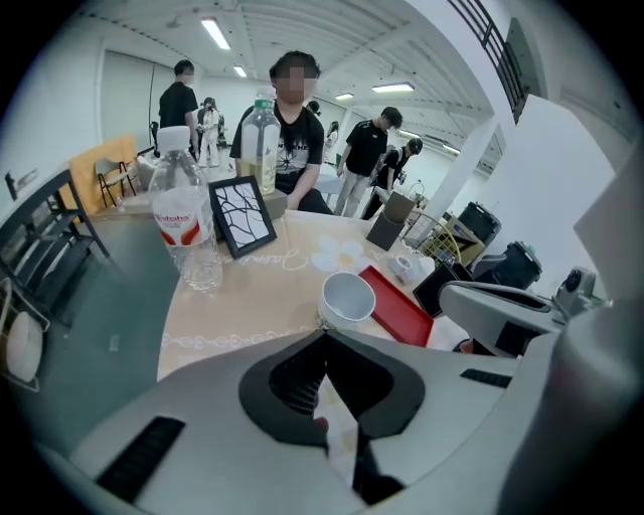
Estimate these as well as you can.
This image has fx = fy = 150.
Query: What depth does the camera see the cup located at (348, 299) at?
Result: From the viewpoint of this photo, the cup located at (348, 299) is 22.9 cm away.
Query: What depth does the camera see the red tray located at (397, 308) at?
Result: From the viewpoint of this photo, the red tray located at (397, 308) is 29.6 cm away.
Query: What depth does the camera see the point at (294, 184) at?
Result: From the viewpoint of this photo, the point at (294, 184) is 77.6 cm away.
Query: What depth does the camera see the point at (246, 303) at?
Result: From the viewpoint of this photo, the point at (246, 303) is 21.8 cm away.
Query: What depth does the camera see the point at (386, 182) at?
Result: From the viewpoint of this photo, the point at (386, 182) is 208.3 cm away.
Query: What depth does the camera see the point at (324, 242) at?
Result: From the viewpoint of this photo, the point at (324, 242) is 38.8 cm away.
